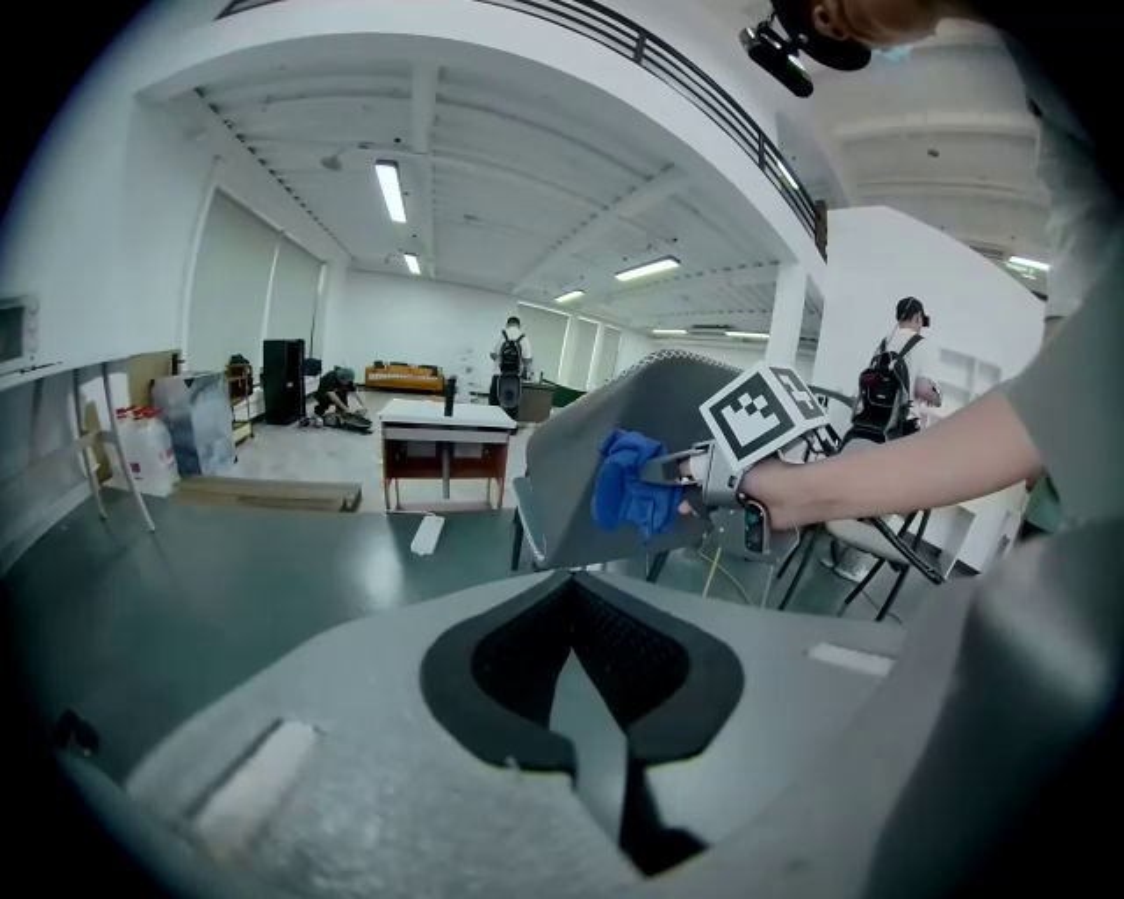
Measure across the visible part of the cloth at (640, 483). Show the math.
True size ≈ 10.8 cm
Endpoints: (597, 476), (684, 491)
Size in the image = √((684 - 597)² + (491 - 476)²) = 88 px
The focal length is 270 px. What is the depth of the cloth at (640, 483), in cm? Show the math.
Distance = focal length · true size / size in the image = 270 · 10.8 / 88 = 33.1 cm
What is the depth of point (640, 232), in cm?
247.7
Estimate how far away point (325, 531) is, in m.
0.880
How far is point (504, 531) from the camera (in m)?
1.196
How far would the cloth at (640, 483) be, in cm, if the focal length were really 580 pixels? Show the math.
Distance = focal length · true size / size in the image = 580 · 10.8 / 88 = 71.2 cm
